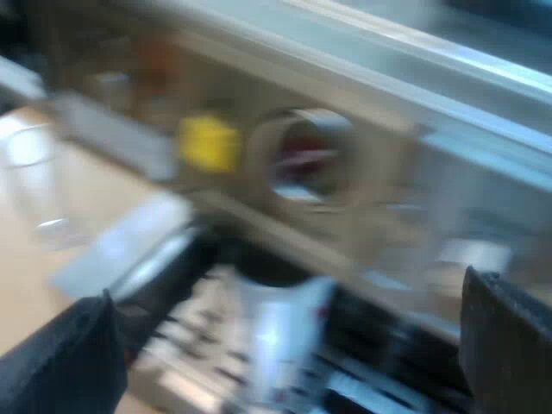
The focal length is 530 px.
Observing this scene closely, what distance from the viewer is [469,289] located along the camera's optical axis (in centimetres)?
10.1

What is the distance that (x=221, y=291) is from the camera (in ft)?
1.424

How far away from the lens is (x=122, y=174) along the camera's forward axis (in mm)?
598

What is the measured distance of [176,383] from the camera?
378 millimetres

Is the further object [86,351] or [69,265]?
[69,265]

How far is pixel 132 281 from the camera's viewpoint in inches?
17.18

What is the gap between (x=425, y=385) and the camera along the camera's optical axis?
15.30 inches

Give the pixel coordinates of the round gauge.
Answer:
[305,159]

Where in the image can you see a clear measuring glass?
(35, 185)

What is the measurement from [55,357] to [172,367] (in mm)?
324

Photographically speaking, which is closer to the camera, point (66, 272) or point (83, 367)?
point (83, 367)

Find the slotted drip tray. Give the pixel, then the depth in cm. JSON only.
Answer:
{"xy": [199, 344], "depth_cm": 39.9}

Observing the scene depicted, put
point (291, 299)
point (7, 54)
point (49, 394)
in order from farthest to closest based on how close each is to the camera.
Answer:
point (7, 54)
point (291, 299)
point (49, 394)

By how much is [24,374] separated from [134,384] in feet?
1.095

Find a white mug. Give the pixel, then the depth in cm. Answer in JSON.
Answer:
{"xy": [279, 332], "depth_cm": 38.2}

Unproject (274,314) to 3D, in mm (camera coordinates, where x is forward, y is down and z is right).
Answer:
(366, 68, -6)

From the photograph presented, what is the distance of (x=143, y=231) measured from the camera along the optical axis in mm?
481

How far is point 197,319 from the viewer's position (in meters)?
0.414

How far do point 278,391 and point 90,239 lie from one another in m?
0.262

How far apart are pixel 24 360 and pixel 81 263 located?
0.402 meters

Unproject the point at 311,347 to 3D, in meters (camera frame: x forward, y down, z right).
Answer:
(0.407, 0.101, 0.022)
